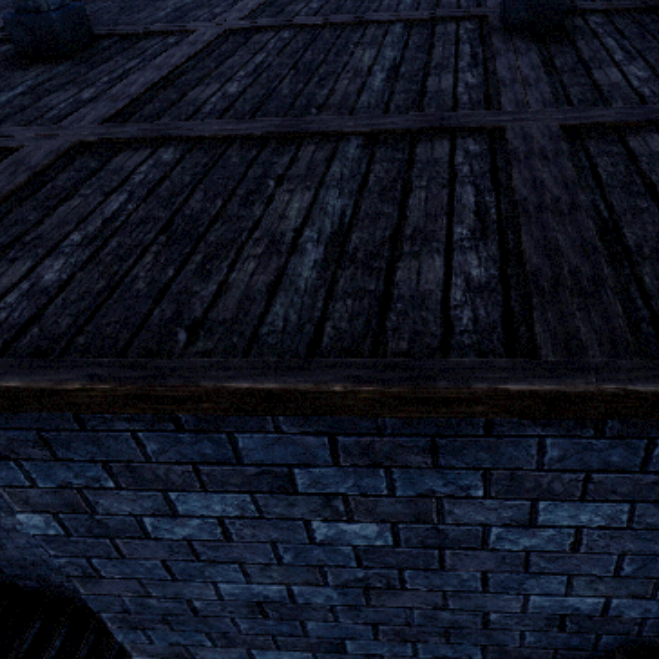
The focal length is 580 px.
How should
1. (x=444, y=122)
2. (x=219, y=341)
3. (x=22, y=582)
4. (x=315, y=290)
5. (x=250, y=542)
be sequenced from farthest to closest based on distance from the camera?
(x=22, y=582), (x=444, y=122), (x=250, y=542), (x=315, y=290), (x=219, y=341)

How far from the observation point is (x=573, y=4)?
17.4ft

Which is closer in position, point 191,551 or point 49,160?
point 191,551

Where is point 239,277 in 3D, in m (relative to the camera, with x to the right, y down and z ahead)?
(-0.35, -0.22, 2.46)

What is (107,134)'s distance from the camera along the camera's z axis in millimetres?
3876

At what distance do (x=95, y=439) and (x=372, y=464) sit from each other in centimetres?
106

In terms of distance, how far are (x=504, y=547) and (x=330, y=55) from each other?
4173 millimetres

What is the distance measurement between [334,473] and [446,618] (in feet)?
4.03

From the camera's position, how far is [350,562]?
2744 mm

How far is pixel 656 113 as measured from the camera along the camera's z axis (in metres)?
3.08

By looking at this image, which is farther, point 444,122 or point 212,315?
point 444,122

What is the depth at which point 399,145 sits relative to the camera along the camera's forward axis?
3.26m

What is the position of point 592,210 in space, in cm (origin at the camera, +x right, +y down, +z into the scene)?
(120, -54, 245)

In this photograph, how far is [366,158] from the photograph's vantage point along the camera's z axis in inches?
126

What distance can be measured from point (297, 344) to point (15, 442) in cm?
123

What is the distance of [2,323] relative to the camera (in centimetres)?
246

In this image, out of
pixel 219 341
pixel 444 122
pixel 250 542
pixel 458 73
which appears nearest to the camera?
pixel 219 341

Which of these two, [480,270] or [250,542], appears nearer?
[480,270]

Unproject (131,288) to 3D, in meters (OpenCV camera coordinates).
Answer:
(-0.79, -0.18, 2.52)

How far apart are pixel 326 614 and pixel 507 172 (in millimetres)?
2437

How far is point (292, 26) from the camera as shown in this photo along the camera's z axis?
5836 millimetres

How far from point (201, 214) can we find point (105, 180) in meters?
0.82

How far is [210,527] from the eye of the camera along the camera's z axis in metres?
2.73
